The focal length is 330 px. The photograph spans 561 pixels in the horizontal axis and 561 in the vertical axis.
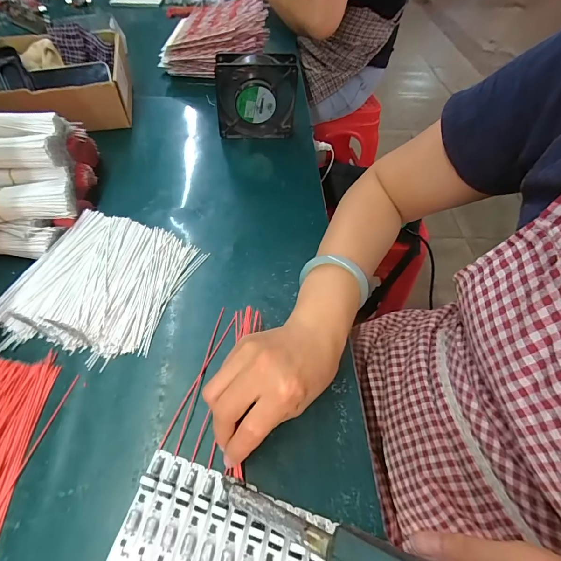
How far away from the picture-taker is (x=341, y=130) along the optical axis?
1.11 meters

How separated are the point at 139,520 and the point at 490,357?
285 millimetres

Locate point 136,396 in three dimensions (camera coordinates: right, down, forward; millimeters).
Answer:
(-136, 106, 314)

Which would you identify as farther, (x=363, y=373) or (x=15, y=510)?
(x=363, y=373)

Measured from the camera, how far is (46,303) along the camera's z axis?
331 millimetres

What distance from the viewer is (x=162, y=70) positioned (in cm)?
63.2

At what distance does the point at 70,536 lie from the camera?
0.26m

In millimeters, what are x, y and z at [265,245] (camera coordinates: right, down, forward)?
(-21, -47, 422)

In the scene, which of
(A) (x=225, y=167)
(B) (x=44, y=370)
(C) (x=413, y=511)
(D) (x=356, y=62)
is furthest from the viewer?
(D) (x=356, y=62)

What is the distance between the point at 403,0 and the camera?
30.89 inches

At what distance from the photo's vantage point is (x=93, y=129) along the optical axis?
523mm

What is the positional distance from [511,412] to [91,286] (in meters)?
0.38

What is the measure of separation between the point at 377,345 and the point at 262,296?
7.55 inches

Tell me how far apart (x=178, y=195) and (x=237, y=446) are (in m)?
0.34

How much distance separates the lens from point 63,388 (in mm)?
310

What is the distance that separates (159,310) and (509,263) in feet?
1.04

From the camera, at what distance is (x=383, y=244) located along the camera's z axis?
1.206 feet

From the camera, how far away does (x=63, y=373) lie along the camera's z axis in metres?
0.32

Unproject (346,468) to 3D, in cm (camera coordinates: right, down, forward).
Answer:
(5.2, 15.2, 29.6)

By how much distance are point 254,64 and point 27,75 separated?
0.39 meters

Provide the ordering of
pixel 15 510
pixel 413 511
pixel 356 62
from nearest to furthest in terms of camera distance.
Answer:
pixel 15 510 < pixel 413 511 < pixel 356 62

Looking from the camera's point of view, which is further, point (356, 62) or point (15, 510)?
point (356, 62)

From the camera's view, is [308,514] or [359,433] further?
[359,433]
